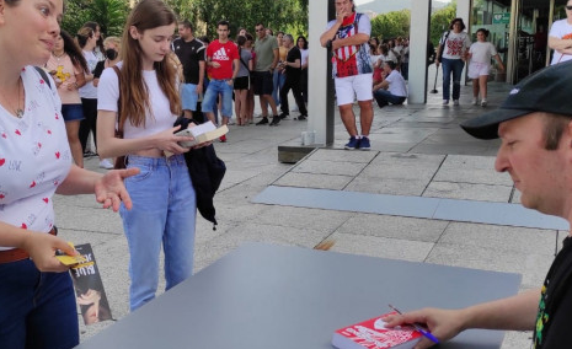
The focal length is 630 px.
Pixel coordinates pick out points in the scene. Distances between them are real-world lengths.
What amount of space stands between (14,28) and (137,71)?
1.12 meters

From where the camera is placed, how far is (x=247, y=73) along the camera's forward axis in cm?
1130

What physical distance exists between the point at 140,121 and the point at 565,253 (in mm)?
1881

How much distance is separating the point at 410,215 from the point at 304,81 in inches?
271

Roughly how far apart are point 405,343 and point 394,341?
3cm

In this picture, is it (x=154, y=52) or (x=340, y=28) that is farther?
(x=340, y=28)

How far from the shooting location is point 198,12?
30775mm

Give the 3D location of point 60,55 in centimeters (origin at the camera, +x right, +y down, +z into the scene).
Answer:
(-256, -136, 690)

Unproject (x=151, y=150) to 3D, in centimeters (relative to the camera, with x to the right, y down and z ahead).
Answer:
(-58, -10, 265)

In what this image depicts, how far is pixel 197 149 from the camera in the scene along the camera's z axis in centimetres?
278

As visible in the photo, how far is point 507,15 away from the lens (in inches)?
784

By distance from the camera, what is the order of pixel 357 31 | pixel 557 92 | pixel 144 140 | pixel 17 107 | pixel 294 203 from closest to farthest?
pixel 557 92 → pixel 17 107 → pixel 144 140 → pixel 294 203 → pixel 357 31

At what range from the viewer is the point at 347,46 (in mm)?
7200

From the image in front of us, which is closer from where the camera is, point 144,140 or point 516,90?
point 516,90

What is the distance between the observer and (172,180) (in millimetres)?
2709

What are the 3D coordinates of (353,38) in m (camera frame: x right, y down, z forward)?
(0.74, -1.53, 7.14)

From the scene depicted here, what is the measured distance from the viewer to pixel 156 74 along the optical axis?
9.09ft

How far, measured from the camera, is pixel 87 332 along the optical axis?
131 inches

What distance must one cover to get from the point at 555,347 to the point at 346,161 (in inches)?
233

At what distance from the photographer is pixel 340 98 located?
24.5 ft

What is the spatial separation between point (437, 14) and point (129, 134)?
62.4 metres

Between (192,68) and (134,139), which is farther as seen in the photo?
(192,68)

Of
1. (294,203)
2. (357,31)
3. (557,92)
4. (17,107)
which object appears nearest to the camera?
(557,92)
